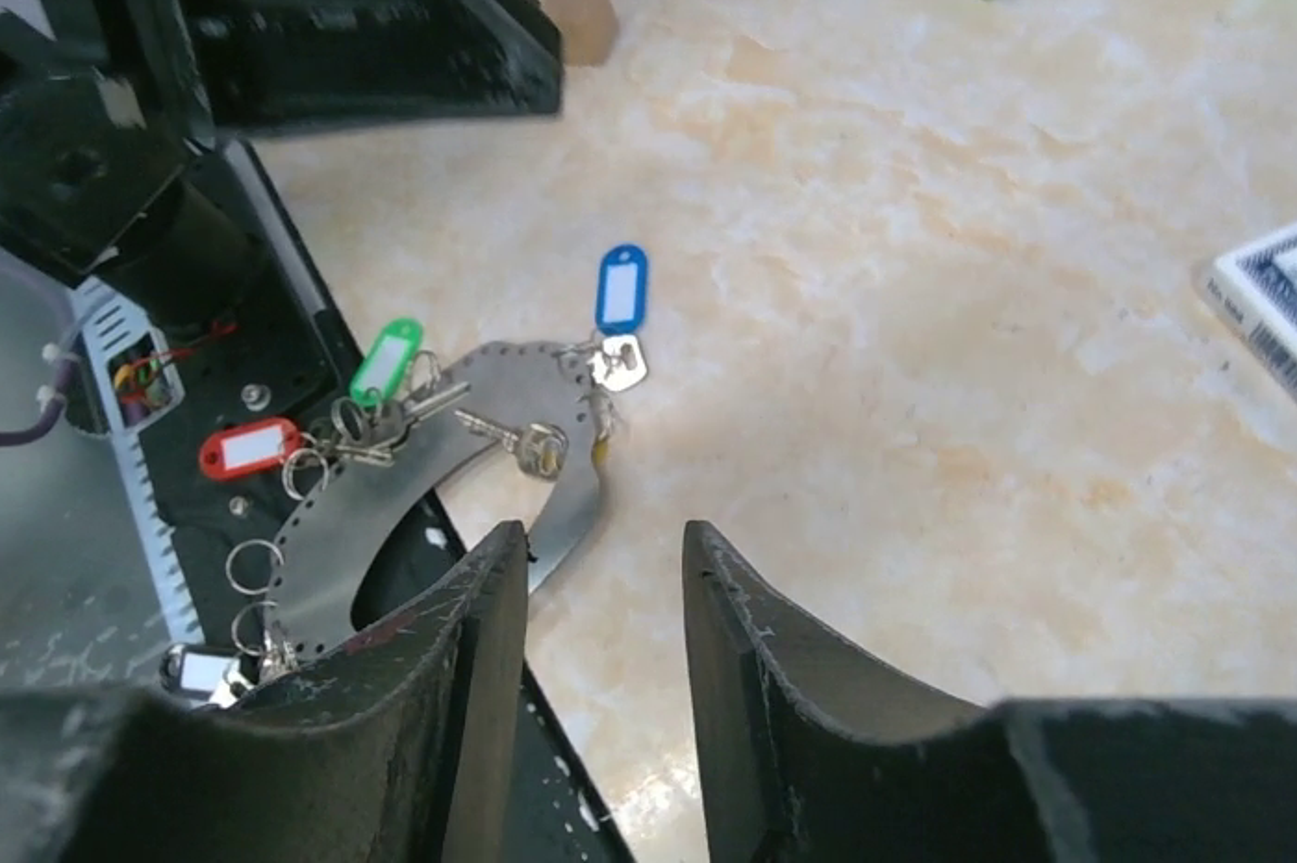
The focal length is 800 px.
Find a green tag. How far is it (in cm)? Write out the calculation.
Position in the image: (378, 380)
Opposite edges: (363, 404), (412, 321)
Apparent size = sqrt((412 - 363)^2 + (404 - 321)^2) = 96 px
Physical size: about 4.7 cm
Distance from the camera = focal length * physical size / apparent size = 800 * 4.7 / 96 = 39.2 cm
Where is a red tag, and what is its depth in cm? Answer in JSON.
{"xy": [241, 450], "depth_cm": 37.1}
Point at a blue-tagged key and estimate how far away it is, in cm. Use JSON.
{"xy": [623, 265], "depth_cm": 37.0}
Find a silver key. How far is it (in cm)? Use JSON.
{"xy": [536, 445], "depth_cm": 34.4}
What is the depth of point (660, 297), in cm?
36.0
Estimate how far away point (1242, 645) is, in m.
0.25
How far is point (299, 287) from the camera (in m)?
0.42
